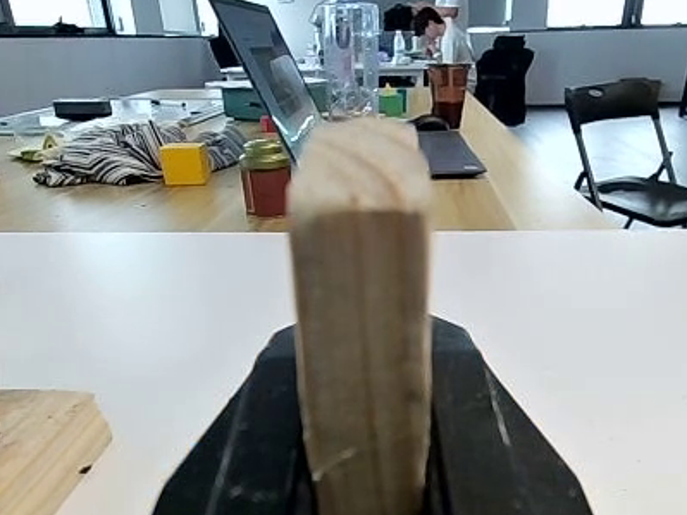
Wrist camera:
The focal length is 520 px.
**Question:** So how far away from us is the surface at (49, 192) in this picture?
**Answer:** 65.9 cm

**Question:** Give the depth of the surface at (245, 400) relative to the camera.
**Answer:** 6.7 cm

**Question:** camera to the surface at (250, 384) distance pls
**Answer:** 6.9 cm

**Question:** Of the surface at (59, 421) and the surface at (458, 383), which one is farther from the camera?
**Answer:** the surface at (59, 421)

**Question:** Work out how far the surface at (74, 400) is from the camera's viewpoint.
**Answer:** 19.3 cm

**Question:** How far does the surface at (310, 493) lie from the point of view of this shot?
**Answer:** 5.9 cm

